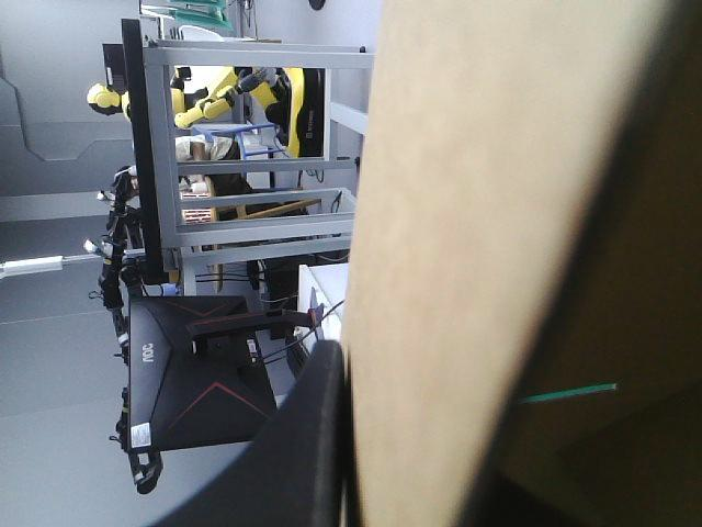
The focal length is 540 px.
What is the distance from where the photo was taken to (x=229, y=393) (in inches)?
54.73

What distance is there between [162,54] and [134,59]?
88 millimetres

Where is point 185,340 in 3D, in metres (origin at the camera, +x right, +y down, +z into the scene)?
(-0.461, 0.300, 1.563)

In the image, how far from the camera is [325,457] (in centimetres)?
7.4

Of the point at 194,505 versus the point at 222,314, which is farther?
the point at 222,314

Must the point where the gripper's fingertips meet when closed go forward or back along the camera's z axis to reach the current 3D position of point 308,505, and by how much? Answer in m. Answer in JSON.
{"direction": "back", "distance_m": 0.058}

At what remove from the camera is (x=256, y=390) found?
4.610 feet

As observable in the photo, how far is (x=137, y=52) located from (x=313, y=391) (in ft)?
5.376

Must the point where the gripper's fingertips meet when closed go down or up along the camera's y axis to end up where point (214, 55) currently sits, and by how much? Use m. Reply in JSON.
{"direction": "up", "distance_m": 0.565}

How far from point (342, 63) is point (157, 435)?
113.9 centimetres

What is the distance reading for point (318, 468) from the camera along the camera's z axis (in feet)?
0.231

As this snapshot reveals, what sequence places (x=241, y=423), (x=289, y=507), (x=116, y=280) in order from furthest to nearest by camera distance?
(x=116, y=280) > (x=241, y=423) > (x=289, y=507)

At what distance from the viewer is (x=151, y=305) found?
170.2cm

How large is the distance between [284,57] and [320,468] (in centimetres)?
166.3

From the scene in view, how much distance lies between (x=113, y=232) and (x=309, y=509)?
205.2 centimetres

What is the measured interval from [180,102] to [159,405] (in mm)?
2433

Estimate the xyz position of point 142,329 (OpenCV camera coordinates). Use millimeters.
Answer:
(-598, 274, 1594)

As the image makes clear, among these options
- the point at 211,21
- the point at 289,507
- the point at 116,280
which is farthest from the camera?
the point at 211,21

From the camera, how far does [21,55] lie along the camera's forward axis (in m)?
3.634

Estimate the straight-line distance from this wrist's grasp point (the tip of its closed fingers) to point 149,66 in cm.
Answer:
167.0

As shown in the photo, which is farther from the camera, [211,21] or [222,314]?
[211,21]

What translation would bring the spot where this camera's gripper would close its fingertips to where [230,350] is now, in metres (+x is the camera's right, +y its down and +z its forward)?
(-0.331, 0.294, 1.426)

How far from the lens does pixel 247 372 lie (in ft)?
4.805

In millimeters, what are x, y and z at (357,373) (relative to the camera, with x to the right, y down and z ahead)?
(2, 24, 96)

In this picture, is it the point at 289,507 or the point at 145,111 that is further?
the point at 145,111

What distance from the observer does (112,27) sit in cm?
361.3

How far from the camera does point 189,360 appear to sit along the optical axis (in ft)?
4.898
